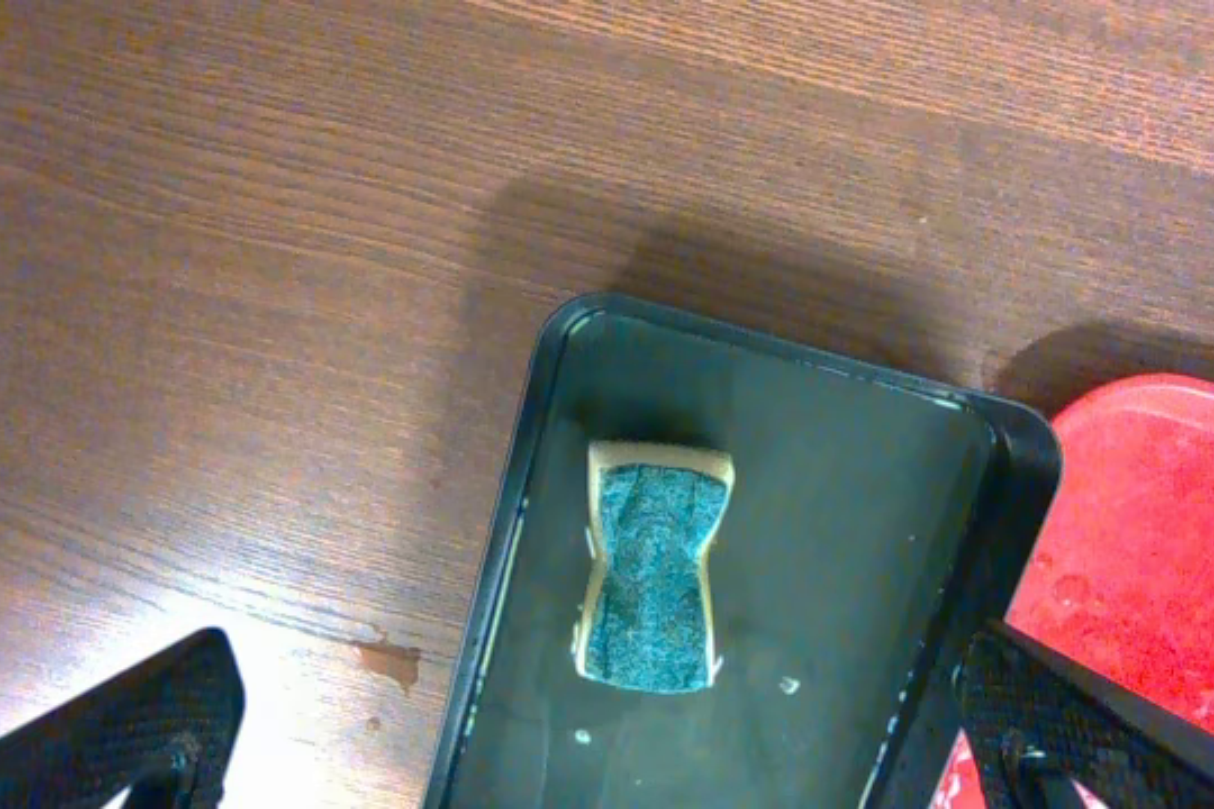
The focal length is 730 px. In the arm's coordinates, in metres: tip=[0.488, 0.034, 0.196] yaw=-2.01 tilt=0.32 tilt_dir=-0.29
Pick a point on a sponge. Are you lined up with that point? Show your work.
Sponge: pixel (653, 565)
Where the gripper would land: (630, 421)
Gap right in the picture ~ 0.011 m
Gap up in the picture ~ -0.051 m
Picture right, in the arm's axes = (cos(yaw), sin(yaw)) = (cos(-2.01), sin(-2.01)) = (-0.425, -0.905)
Picture up, in the arm's axes = (-sin(yaw), cos(yaw)) = (0.905, -0.425)
Move = gap right * picture right + gap up * picture up = 0.011 * (-0.425, -0.905) + (-0.051) * (0.905, -0.425) = (-0.051, 0.012) m
Target = tip + move = (0.488, 0.034) + (-0.051, 0.012) = (0.437, 0.046) m
Distance to move = sqrt((-0.051)**2 + 0.012**2) = 0.052 m
Lined up (within 0.02 m)? 0.052 >= 0.02, so no
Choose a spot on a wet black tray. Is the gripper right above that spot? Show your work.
Wet black tray: pixel (873, 517)
Where the gripper would land: (630, 421)
Gap right in the picture ~ 0.100 m
Gap up in the picture ~ -0.038 m
Picture right, in the arm's axes = (cos(yaw), sin(yaw)) = (cos(-2.01), sin(-2.01)) = (-0.425, -0.905)
Picture up, in the arm's axes = (-sin(yaw), cos(yaw)) = (0.905, -0.425)
Move = gap right * picture right + gap up * picture up = 0.100 * (-0.425, -0.905) + (-0.038) * (0.905, -0.425) = (-0.077, -0.074) m
Target = tip + move = (0.488, 0.034) + (-0.077, -0.074) = (0.411, -0.040) m
Distance to move = sqrt((-0.077)**2 + (-0.074)**2) = 0.107 m
Lined up (within 0.02 m)? 0.107 >= 0.02, so no
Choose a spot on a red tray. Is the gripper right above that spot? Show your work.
Red tray: pixel (1210, 540)
Where the gripper would land: (630, 421)
Gap right in the picture ~ 0.234 m
Gap up in the picture ~ -0.045 m
Picture right, in the arm's axes = (cos(yaw), sin(yaw)) = (cos(-2.01), sin(-2.01)) = (-0.425, -0.905)
Picture up, in the arm's axes = (-sin(yaw), cos(yaw)) = (0.905, -0.425)
Move = gap right * picture right + gap up * picture up = 0.234 * (-0.425, -0.905) + (-0.045) * (0.905, -0.425) = (-0.140, -0.193) m
Target = tip + move = (0.488, 0.034) + (-0.140, -0.193) = (0.348, -0.159) m
Distance to move = sqrt((-0.140)**2 + (-0.193)**2) = 0.238 m
Lined up (within 0.02 m)? 0.238 >= 0.02, so no
